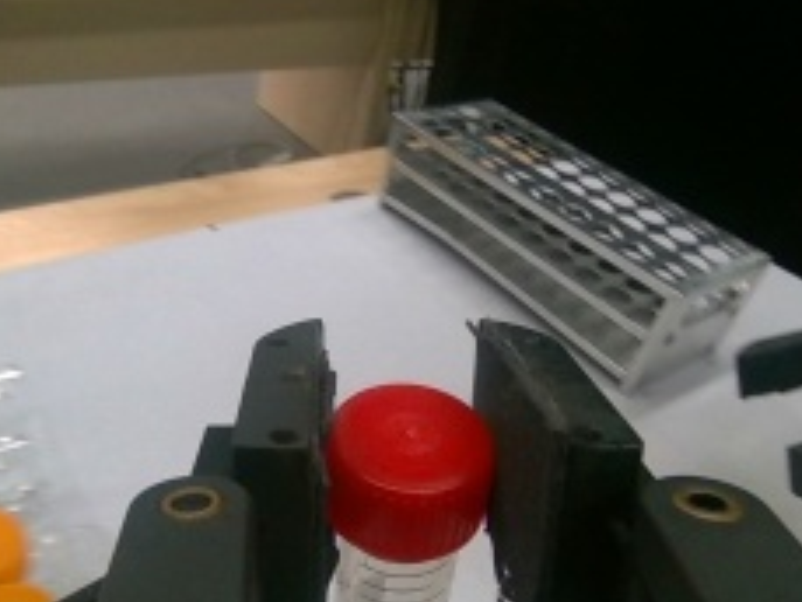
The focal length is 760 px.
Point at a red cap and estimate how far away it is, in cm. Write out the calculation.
Pixel: (408, 439)
Edges: (409, 386), (409, 561)
Span in the image = 561 - 386 = 175 px
Actual span ≈ 2.4 cm
Distance = focal length * actual span / span in the image = 760 * 2.4 / 175 = 10.4 cm
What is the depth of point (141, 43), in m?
1.538
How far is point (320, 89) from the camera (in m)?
2.139
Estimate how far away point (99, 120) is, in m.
2.196
